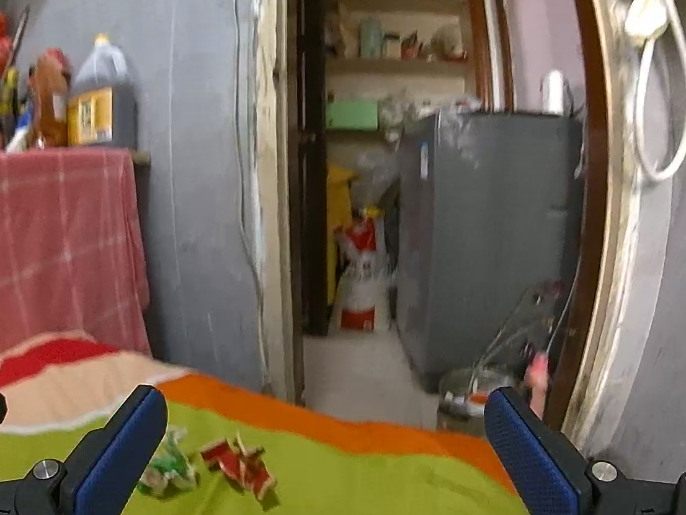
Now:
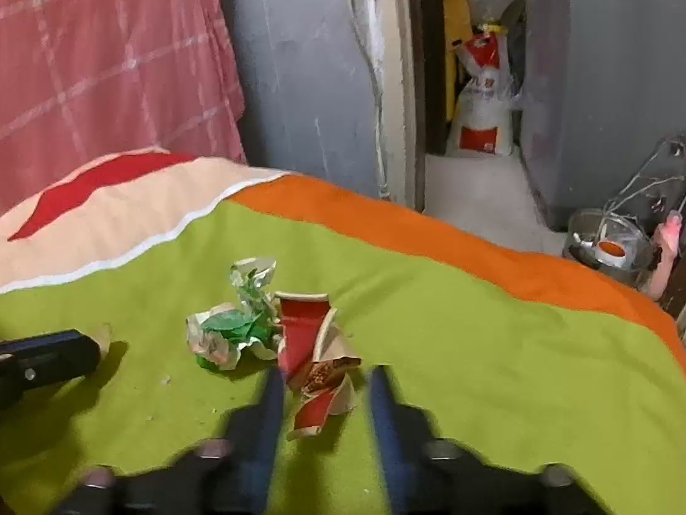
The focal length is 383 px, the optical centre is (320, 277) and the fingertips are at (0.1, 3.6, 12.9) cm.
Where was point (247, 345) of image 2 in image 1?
[171, 477]
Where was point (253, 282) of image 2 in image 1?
[173, 439]
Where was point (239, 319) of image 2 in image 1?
[165, 459]
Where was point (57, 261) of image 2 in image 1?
[20, 416]
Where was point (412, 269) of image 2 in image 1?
[277, 440]
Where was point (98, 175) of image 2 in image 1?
[45, 352]
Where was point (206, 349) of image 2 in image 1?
[145, 477]
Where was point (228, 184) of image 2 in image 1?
[146, 376]
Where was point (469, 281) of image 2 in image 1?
[316, 445]
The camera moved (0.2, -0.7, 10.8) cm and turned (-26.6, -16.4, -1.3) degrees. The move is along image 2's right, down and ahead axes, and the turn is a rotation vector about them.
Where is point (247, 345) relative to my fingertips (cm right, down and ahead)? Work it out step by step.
Match in image 1: (171, 477)
Lens distortion: too large to triangulate
Depth by eye ≈ 15.3 cm
Right of the camera = (x − centre x) × depth / focal length = (247 − 320) × 15.3 / 383 = -2.9 cm
Down from the camera = (y − centre y) × depth / focal length = (345 − 277) × 15.3 / 383 = 2.7 cm
From the fingertips = (right, down, depth) − fingertips = (-2.9, 2.7, 15.3) − (0.1, 3.6, 12.9) = (-3.0, -0.9, 2.4) cm
Between the fingers? no
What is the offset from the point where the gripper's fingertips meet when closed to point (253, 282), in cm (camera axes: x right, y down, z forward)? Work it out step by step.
Match in image 1: (173, 439)
Lens distortion: too large to triangulate
Depth by eye ≈ 15.6 cm
Right of the camera = (x − centre x) × depth / focal length = (253 − 320) × 15.6 / 383 = -2.7 cm
Down from the camera = (y − centre y) × depth / focal length = (282 − 277) × 15.6 / 383 = 0.2 cm
From the fingertips = (right, down, depth) − fingertips = (-2.7, 0.2, 15.6) − (0.1, 3.6, 12.9) = (-2.8, -3.4, 2.7) cm
Between the fingers? no
